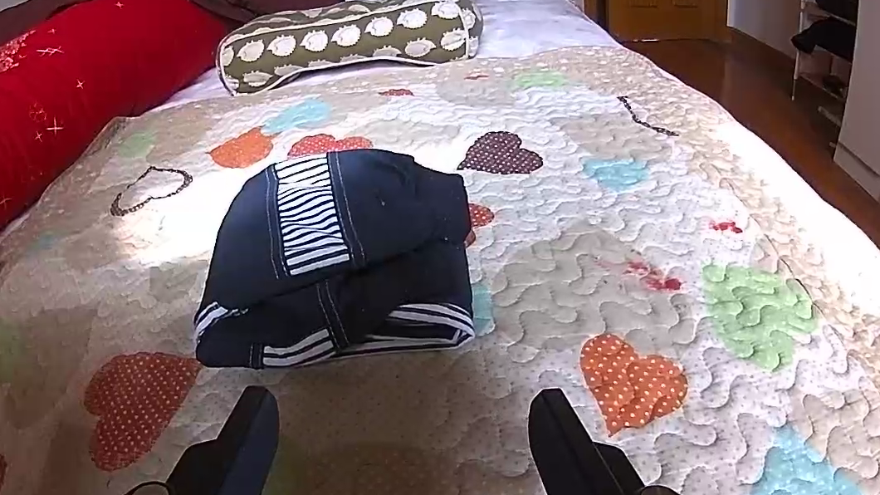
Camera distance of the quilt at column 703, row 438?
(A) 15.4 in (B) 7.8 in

B

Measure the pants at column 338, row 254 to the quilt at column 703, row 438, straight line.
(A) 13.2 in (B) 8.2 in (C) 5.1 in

B

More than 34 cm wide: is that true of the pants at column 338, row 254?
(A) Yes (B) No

B

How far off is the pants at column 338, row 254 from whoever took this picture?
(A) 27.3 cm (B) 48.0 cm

A

